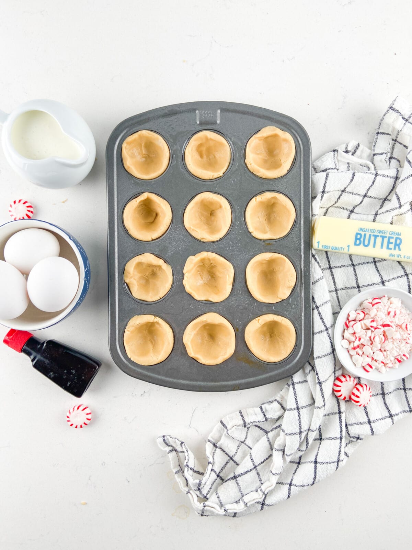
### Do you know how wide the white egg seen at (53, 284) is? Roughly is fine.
2 inches.

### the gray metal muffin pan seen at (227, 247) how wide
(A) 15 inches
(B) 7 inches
(B)

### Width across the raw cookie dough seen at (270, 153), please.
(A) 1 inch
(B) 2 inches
(B)

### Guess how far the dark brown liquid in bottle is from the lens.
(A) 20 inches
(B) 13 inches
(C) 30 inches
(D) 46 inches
(A)

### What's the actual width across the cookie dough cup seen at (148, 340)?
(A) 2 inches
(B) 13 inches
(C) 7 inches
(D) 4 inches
(A)

